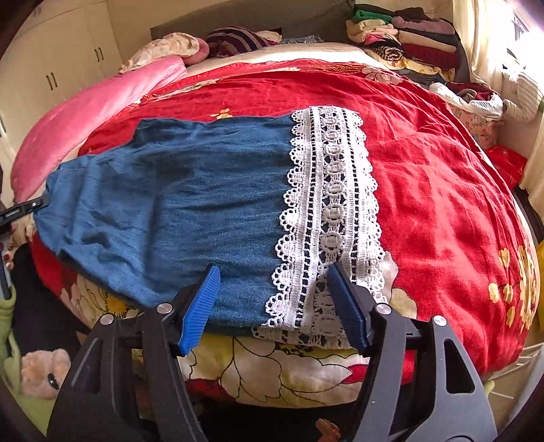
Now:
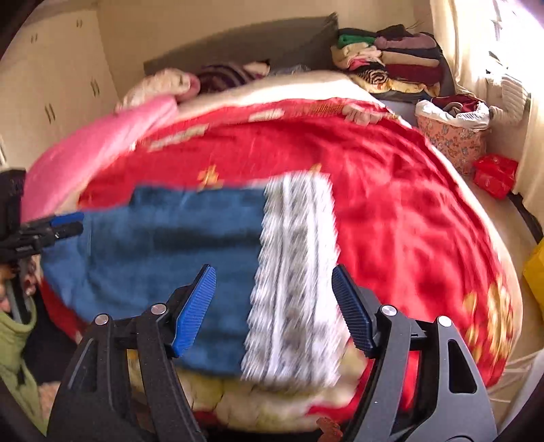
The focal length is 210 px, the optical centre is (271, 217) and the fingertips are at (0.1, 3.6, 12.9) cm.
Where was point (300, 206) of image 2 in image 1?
[332, 130]
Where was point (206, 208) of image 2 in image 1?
[221, 136]
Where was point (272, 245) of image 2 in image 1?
[303, 166]
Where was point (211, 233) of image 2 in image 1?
[229, 157]
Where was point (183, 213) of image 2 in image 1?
[193, 143]
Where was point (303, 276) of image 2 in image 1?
[342, 202]
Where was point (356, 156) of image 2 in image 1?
[380, 106]
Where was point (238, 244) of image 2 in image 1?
[262, 167]
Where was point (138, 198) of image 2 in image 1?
[141, 135]
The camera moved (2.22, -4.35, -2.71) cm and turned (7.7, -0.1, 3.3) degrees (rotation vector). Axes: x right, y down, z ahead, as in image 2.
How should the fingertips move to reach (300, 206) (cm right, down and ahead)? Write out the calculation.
Match in image 1: (332, 130)
Lens distortion: too large to triangulate
Estimated depth: about 20.6 cm
Right of the camera = (x - centre x) * depth / focal length = (300 - 271) * 20.6 / 210 = 2.8 cm
Down from the camera = (y - centre y) * depth / focal length = (206 - 217) * 20.6 / 210 = -1.1 cm
From the fingertips = (right, down, depth) - fingertips = (2.8, -1.1, 20.6) - (0.1, 3.6, 12.9) = (2.7, -4.7, 7.7) cm
Between the fingers? no
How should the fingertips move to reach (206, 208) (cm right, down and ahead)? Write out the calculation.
Match in image 1: (221, 136)
Lens distortion: too large to triangulate
Estimated depth: about 24.6 cm
Right of the camera: about -8.0 cm
Down from the camera: about -1.1 cm
From the fingertips = (right, down, depth) - fingertips = (-8.0, -1.1, 24.6) - (0.1, 3.6, 12.9) = (-8.1, -4.7, 11.7) cm
Between the fingers? no
